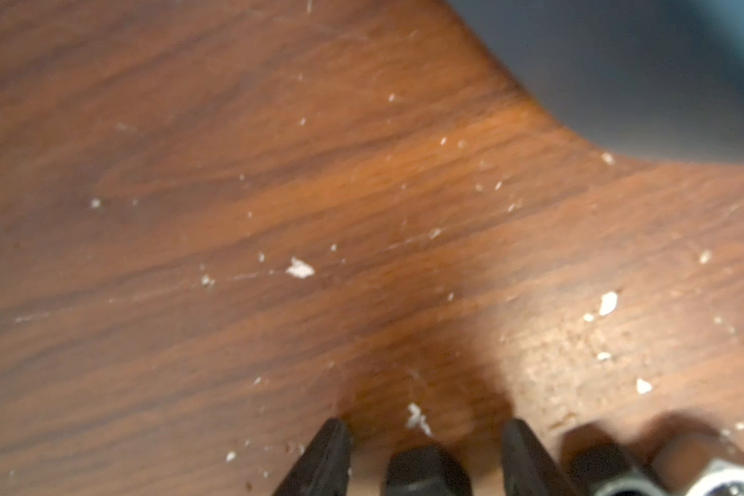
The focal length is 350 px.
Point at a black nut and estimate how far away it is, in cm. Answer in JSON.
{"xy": [426, 480], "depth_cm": 8.5}
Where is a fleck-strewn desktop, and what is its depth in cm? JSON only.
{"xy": [138, 160], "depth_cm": 8.5}
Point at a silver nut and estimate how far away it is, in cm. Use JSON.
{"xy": [724, 482], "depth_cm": 8.9}
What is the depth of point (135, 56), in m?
0.082
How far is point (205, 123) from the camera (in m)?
0.084
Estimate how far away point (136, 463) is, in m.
0.096
